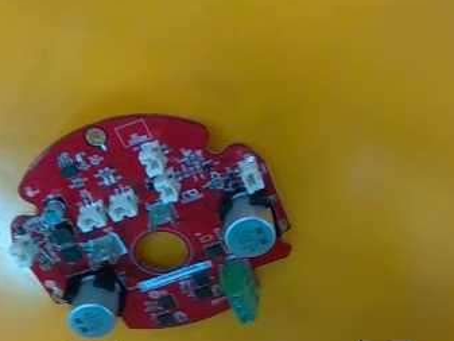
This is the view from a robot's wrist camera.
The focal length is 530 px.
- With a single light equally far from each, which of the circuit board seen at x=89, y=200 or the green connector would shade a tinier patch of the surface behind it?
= the green connector
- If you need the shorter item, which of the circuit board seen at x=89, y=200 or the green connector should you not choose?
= the circuit board
